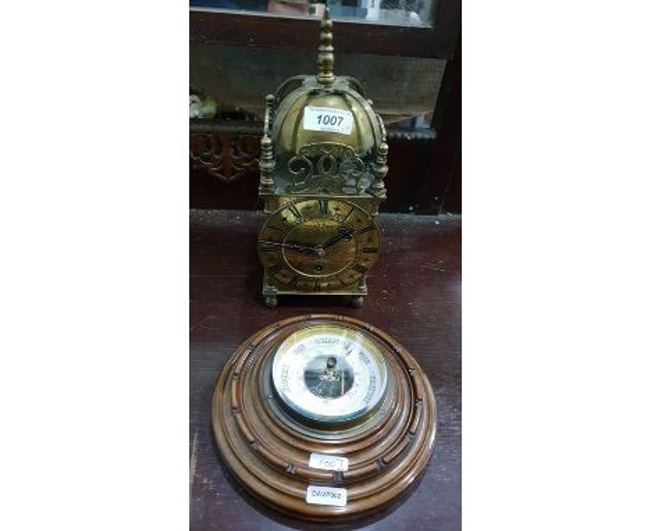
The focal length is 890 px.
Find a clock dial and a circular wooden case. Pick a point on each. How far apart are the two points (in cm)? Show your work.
Clock dial: pixel (319, 243), depth ≈ 96.2 cm
Circular wooden case: pixel (294, 442), depth ≈ 83.9 cm
Gap across the image ≈ 19.3 cm
Depth gap = 96.2 − 83.9 = 12.3 cm
Distance = √(gap across the image² + depth gap²) = √(19.3² + 12.3²) = 22.9 cm
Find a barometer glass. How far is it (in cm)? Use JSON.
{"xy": [330, 374], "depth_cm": 86.6}
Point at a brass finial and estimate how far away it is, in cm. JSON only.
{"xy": [326, 50], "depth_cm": 88.5}
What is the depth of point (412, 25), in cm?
102.9
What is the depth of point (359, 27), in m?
1.029
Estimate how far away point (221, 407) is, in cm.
89.2
